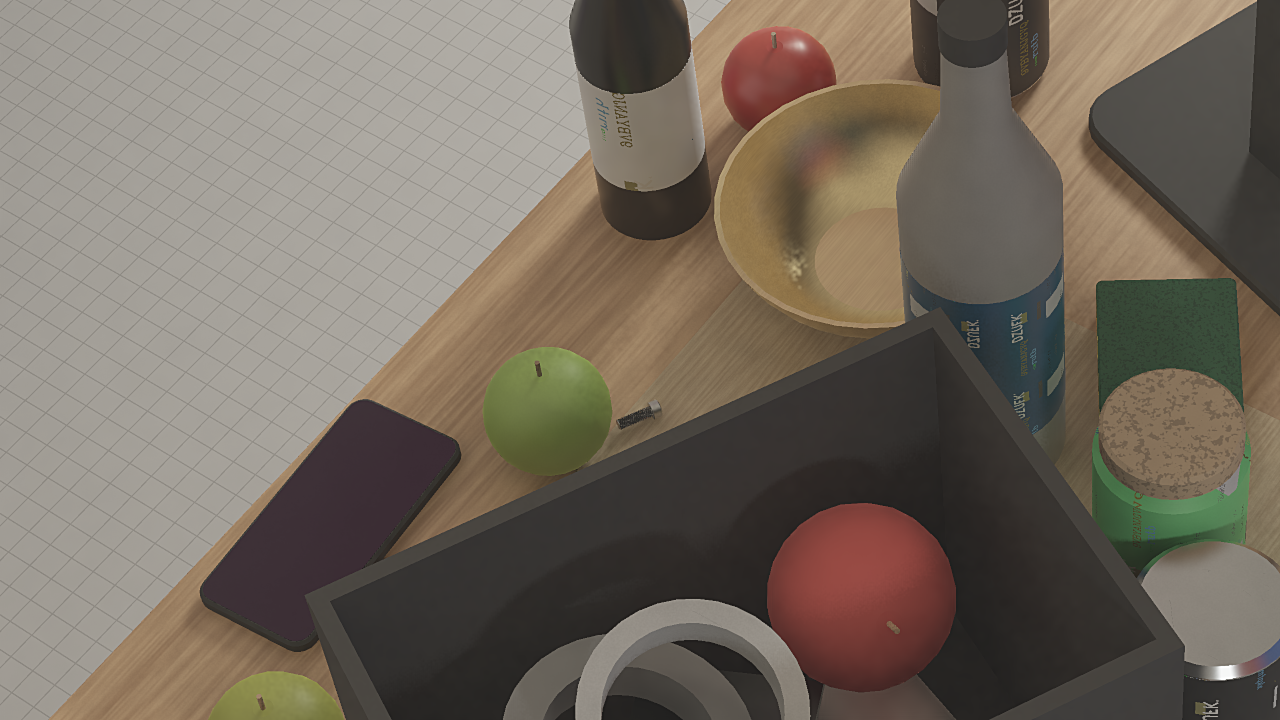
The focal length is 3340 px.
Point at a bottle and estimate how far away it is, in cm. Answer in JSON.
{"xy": [988, 223], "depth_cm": 149.4}
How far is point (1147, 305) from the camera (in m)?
1.679
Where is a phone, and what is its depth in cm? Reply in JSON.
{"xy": [330, 520], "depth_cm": 167.1}
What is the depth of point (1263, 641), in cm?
145.0
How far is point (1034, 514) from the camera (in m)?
1.411
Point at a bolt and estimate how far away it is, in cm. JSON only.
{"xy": [641, 415], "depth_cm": 169.3}
